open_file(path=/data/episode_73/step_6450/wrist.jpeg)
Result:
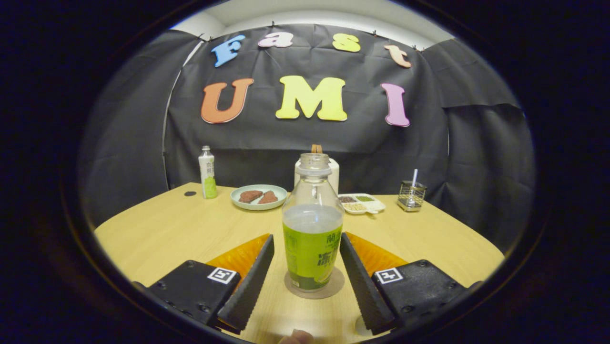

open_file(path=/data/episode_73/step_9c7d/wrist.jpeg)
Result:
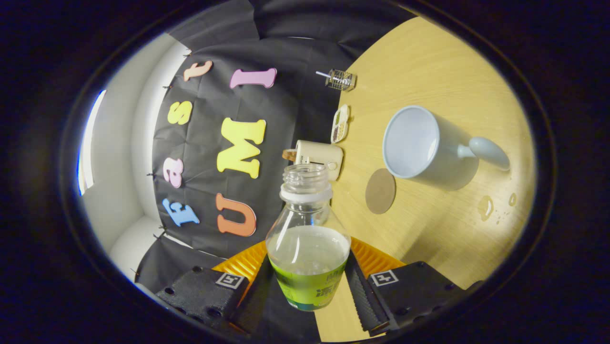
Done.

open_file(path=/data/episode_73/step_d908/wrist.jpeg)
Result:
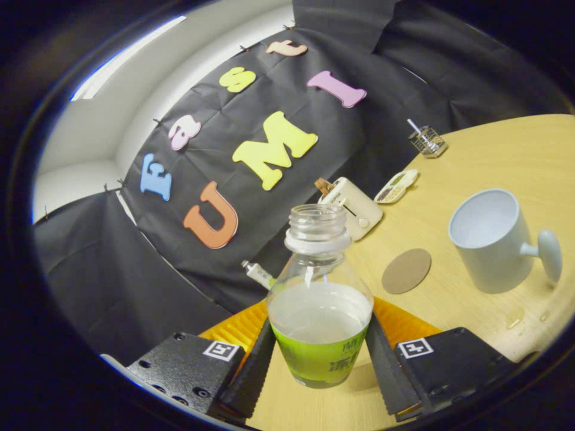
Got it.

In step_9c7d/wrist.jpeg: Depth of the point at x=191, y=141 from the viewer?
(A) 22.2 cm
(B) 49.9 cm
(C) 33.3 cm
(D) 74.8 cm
D
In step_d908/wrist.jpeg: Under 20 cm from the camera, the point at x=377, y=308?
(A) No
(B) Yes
B
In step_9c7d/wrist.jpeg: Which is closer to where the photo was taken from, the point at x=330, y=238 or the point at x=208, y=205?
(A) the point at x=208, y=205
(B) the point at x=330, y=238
B
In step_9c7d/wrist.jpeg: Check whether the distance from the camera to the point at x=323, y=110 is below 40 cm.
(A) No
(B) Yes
A
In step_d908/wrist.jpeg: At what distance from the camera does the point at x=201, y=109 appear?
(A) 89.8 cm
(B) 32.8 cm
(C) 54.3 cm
A
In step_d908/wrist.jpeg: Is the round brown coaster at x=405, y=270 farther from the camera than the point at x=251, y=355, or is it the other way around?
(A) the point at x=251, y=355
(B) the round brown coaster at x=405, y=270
B
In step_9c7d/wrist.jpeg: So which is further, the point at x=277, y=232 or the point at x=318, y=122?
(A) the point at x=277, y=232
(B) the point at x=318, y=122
B
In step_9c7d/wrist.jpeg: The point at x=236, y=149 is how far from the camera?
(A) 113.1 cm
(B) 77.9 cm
B
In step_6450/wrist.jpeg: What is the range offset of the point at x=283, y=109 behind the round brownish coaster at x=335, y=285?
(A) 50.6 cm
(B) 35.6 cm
A
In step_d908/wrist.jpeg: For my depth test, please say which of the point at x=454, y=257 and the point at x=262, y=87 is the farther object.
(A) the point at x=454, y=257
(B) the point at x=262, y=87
B
